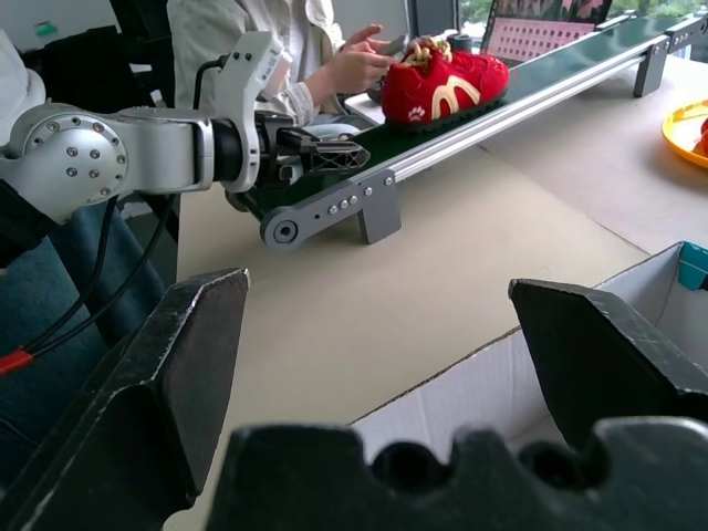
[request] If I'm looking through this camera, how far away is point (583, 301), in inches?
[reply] 3.0 in
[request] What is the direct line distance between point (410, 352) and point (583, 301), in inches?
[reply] 10.0 in
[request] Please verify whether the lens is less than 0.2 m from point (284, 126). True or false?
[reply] false
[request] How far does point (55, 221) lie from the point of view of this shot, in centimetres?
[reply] 28.0 cm
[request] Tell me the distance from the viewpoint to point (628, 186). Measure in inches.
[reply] 17.2 in
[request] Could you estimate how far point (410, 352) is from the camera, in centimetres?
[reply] 32.2 cm
